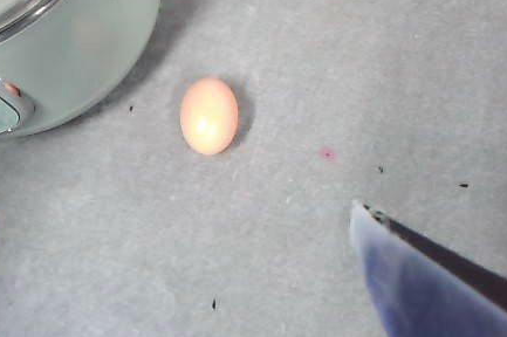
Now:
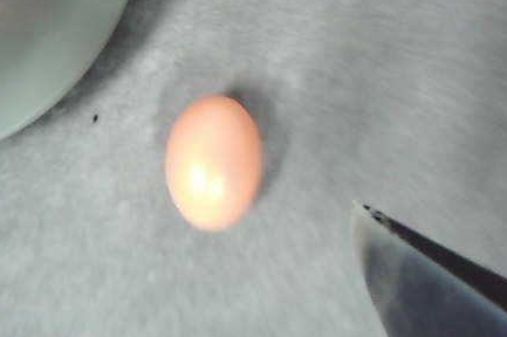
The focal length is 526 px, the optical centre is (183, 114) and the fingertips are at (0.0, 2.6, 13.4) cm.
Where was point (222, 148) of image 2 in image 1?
[214, 104]
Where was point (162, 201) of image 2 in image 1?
[177, 152]
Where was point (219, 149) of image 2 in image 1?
[213, 105]
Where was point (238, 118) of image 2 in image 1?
[223, 89]
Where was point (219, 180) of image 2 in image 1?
[214, 121]
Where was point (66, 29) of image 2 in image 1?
[118, 43]
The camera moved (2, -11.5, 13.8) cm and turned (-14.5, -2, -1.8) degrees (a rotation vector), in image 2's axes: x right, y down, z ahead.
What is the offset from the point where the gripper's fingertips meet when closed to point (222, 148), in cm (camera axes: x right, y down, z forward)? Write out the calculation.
In image 1: (214, 104)
Lens distortion: small
With the camera's turn undone = (214, 104) rotated by (14.5, 2, 1.8) degrees = (237, -32)
Disparity in y = -32 - 148 = -180 px
Pixels from centre = -32 - 114 = -146 px
Depth = (focal length × move down - pixels from centre × move ahead) / disparity = (526 × (-11.5) - (-146) × 13.8) / (-180) = (-6049 - (-2014.8)) / (-180) = -4034.2 / (-180) = 22.4 cm
Right of the camera = (x - centre x) × depth / focal length = (222 - 183) × 22.4 / 526 = 1.7 cm
Down from the camera = (y - centre y) × depth / focal length = (148 - 114) × 22.4 / 526 = 1.4 cm
Offset = (right, down, depth) - fingertips = (1.7, 1.4, 22.4) - (0.0, 2.6, 13.4) = (1.7, -1.2, 9.0) cm
Would closing now pinch that exact spot? no
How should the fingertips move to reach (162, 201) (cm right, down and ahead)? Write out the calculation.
In image 1: (177, 152)
Lens distortion: small
With the camera's turn undone = (177, 152) rotated by (14.5, 2, 1.8) degrees = (196, 18)
Disparity in y = 18 - 201 = -183 px
Pixels from centre = 18 - 114 = -96 px
Depth = (focal length × move down - pixels from centre × move ahead) / disparity = (526 × (-11.5) - (-96) × 13.8) / (-183) = (-6049 - (-1324.8)) / (-183) = -4724.2 / (-183) = 25.8 cm
Right of the camera = (x - centre x) × depth / focal length = (162 - 183) × 25.8 / 526 = -1.0 cm
Down from the camera = (y - centre y) × depth / focal length = (201 - 114) × 25.8 / 526 = 4.3 cm
Offset = (right, down, depth) - fingertips = (-1.0, 4.3, 25.8) - (0.0, 2.6, 13.4) = (-1.0, 1.7, 12.4) cm
Would closing now pinch that exact spot? no
